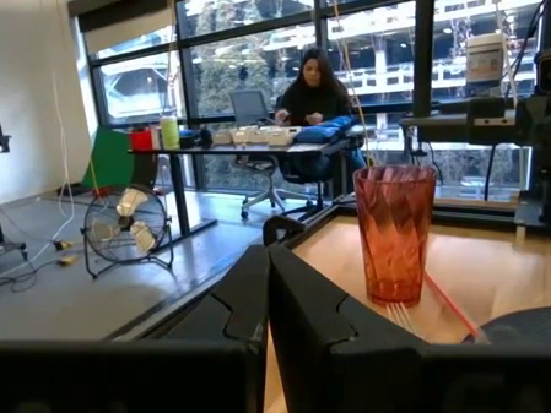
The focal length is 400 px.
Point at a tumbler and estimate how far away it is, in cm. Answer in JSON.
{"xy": [396, 232], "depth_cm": 44.5}
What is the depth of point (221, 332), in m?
0.06
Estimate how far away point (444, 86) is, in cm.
297.6
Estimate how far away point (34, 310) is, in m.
2.22
